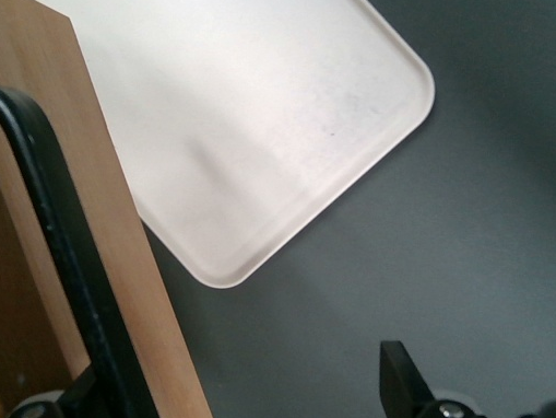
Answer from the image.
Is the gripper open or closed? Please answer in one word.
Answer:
Open
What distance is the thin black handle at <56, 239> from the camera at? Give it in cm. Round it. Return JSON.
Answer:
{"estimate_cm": 11}
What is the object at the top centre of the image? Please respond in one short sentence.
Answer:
It is a white tray with rounded corners and a raised rim.
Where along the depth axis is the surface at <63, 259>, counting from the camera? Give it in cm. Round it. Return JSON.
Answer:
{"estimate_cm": 11}
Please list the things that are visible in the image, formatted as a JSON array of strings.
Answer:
["white tray", "dark grey surface", "wooden panel", "long black handle", "black gripper parts"]
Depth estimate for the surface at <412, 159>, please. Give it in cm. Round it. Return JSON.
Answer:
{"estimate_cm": 36}
